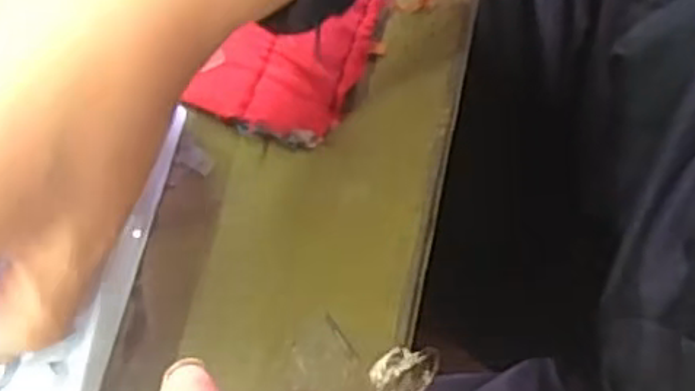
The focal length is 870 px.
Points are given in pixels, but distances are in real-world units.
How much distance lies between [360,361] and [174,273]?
0.228ft

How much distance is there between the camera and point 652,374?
0.35 metres

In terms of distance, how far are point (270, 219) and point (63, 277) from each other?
92 millimetres

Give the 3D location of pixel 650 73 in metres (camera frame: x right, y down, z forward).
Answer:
(0.151, -0.061, 0.446)

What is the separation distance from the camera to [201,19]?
0.664 feet

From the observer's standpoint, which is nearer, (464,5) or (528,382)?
(464,5)

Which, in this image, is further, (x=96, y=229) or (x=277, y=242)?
(x=277, y=242)

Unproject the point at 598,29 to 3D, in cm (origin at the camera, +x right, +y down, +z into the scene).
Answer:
(12.8, -8.5, 45.5)

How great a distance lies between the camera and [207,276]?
0.29m

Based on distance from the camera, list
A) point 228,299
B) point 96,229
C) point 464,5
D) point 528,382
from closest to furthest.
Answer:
point 96,229, point 228,299, point 464,5, point 528,382

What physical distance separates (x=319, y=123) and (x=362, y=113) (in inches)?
0.61

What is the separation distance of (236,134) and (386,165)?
2.13 inches

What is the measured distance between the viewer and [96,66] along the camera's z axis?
194 mm

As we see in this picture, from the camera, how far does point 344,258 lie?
0.964ft

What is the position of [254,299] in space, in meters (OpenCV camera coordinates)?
(-0.032, 0.035, 0.290)

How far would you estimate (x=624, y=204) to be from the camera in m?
0.45

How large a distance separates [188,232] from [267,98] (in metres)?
0.05

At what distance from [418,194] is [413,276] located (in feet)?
0.09

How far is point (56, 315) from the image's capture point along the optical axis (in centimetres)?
22.2

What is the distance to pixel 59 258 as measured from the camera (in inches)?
8.50

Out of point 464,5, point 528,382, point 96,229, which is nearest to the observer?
point 96,229

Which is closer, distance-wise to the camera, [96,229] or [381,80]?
[96,229]

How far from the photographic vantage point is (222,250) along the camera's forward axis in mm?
295
